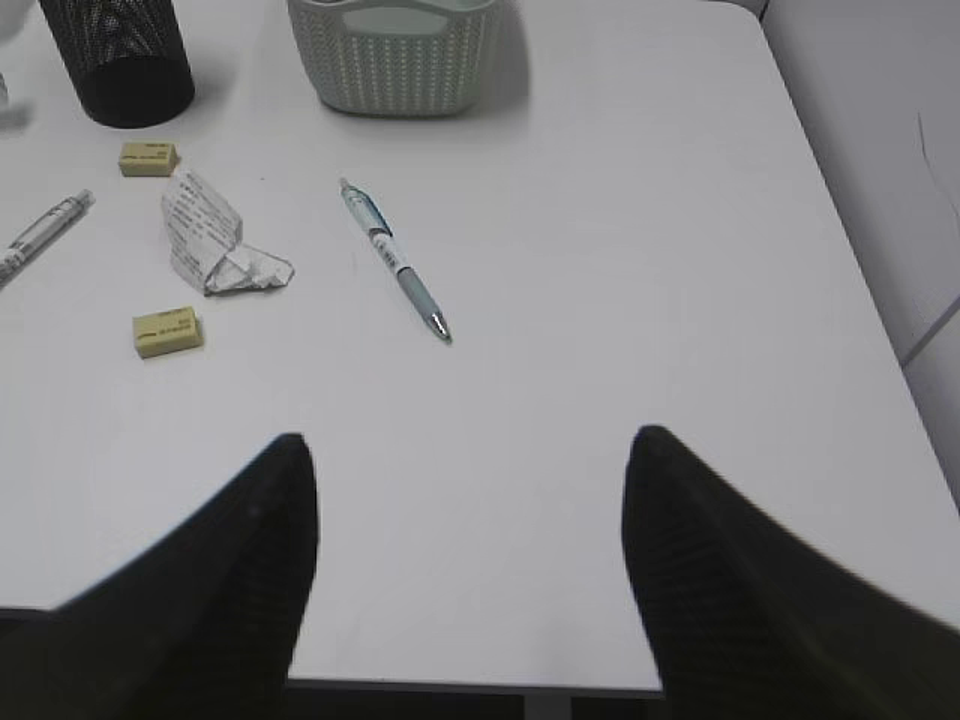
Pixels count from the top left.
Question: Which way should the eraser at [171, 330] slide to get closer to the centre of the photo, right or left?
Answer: Right.

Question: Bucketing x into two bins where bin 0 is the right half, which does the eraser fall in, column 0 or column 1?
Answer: Column 1.

